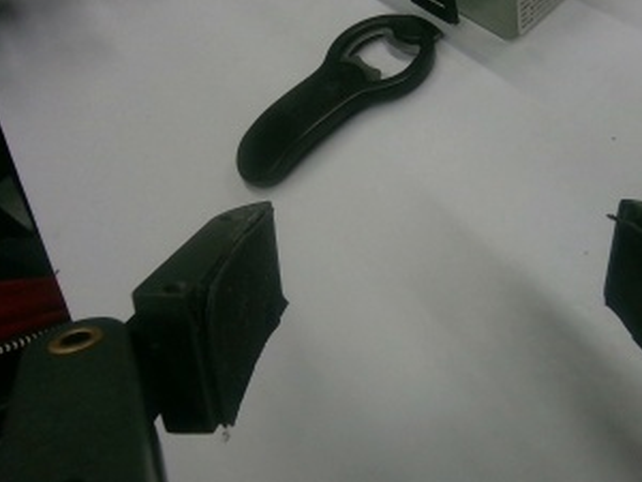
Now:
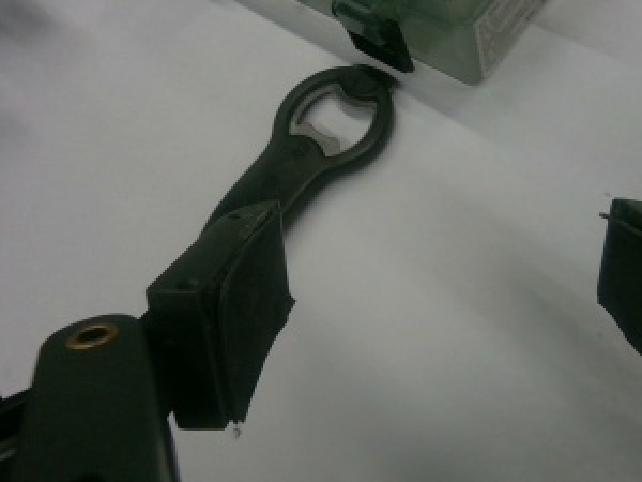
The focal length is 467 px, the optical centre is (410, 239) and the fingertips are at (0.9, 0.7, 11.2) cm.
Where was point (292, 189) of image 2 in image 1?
[332, 103]
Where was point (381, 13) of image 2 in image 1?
out of view
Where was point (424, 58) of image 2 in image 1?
[470, 15]
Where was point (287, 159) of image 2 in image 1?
[333, 80]
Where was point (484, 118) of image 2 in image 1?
[515, 72]
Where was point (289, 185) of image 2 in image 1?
[330, 100]
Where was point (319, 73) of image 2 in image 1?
[375, 17]
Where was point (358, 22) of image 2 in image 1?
out of view
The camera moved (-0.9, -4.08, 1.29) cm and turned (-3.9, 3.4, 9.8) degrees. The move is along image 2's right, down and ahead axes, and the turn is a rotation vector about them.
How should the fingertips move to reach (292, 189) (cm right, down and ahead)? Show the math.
Match in image 1: (332, 103)
Lens distortion: small
Without the rotation = (332, 103) rotated by (3.9, -3.4, -9.8) degrees = (276, 84)
Parallax in y = 84 - 189 = -105 px
Pixels from centre = 84 - 239 = -155 px
Depth = (focal length * move down - pixels from centre * move ahead) / parallax = (467 * (-4.08) - (-155) * 1.29) / (-105) = (-1905.36 - (-199.95)) / (-105) = -1705.41 / (-105) = 16.2 cm
Right of the camera = (x - centre x) * depth / focal length = (292 - 410) * 16.2 / 467 = -4.1 cm
Down from the camera = (y - centre y) * depth / focal length = (189 - 239) * 16.2 / 467 = -1.7 cm
From the fingertips = (right, down, depth) - fingertips = (-4.1, -1.7, 16.2) - (0.9, 0.7, 11.2) = (-5.0, -2.4, 5.0) cm
Would closing now pinch that exact spot? no
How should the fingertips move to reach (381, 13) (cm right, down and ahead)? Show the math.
Match in image 1: out of view, so can't triangulate
Depth by eye: about 15.0 cm
Right of the camera = (x - centre x) * depth / focal length = (381 - 410) * 15.0 / 467 = -0.9 cm
Down from the camera = (y - centre y) * depth / focal length = (13 - 239) * 15.0 / 467 = -7.3 cm
From the fingertips = (right, down, depth) - fingertips = (-0.9, -7.3, 15.0) - (0.9, 0.7, 11.2) = (-1.8, -8.0, 3.8) cm
Would closing now pinch that exact spot? no
